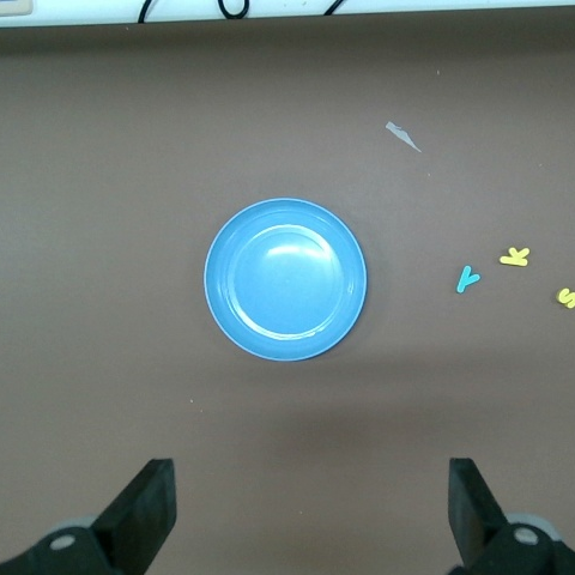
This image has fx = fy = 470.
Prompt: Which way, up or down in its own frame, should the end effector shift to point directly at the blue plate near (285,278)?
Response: Up.

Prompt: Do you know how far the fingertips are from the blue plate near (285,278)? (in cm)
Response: 42.8 centimeters.

